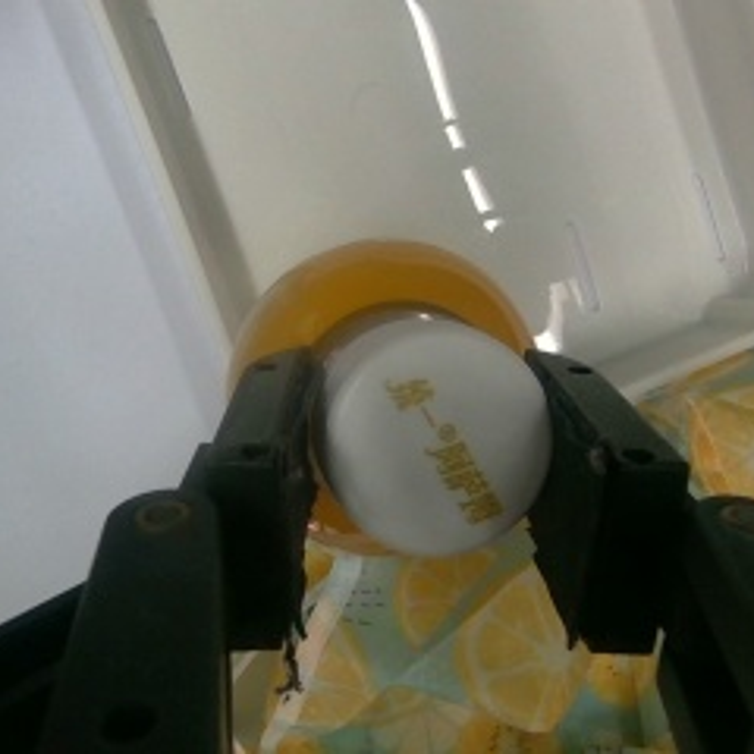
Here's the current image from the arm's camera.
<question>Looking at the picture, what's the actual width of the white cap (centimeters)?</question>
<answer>approximately 3.1 centimeters</answer>
